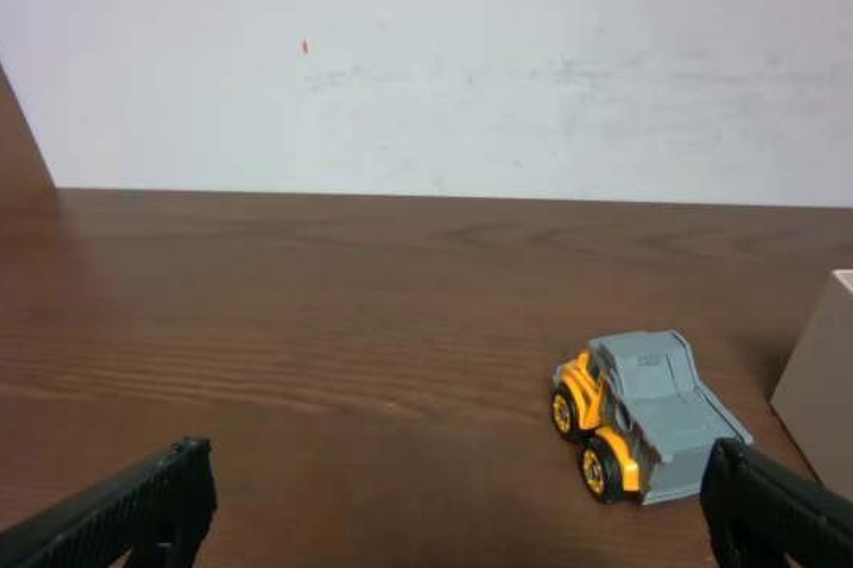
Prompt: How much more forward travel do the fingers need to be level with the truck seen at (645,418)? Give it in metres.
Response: 0.119 metres

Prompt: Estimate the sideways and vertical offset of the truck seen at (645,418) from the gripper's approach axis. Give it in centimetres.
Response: 9.2 centimetres right and 9.2 centimetres down

